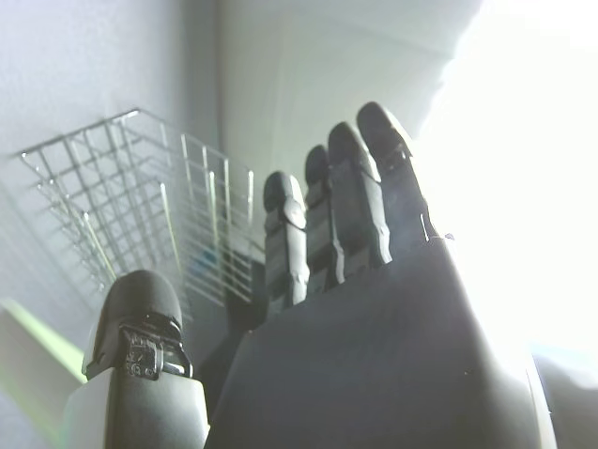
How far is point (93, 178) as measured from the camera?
327 mm

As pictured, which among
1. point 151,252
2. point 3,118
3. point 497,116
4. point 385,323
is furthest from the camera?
point 151,252

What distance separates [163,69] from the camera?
1.093 ft

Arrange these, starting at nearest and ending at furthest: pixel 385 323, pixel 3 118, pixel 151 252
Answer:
pixel 385 323
pixel 3 118
pixel 151 252

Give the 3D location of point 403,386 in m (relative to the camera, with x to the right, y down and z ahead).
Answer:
(0.020, 0.031, 0.057)

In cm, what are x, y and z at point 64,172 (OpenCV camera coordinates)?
(-22.1, -4.9, 29.8)

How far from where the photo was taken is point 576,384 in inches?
21.60

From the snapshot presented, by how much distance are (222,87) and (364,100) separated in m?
0.19

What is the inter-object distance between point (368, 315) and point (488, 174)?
1.242 feet

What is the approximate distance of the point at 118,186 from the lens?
35.6cm

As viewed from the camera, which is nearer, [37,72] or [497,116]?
[37,72]

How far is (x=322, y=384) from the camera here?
69mm

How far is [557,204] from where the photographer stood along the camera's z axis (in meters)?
0.36

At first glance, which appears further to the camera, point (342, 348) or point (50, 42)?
point (50, 42)

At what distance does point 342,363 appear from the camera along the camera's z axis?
0.07 m

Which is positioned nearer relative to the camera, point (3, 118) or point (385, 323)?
point (385, 323)

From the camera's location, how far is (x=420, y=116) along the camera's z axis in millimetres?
354

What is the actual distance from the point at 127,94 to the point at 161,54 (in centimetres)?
5.4

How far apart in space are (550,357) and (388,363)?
0.69 metres

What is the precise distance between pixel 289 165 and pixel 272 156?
29mm

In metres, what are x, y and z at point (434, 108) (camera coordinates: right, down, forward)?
(0.155, -0.133, 0.344)

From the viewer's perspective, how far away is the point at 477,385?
49 millimetres

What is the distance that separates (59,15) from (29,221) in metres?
0.18
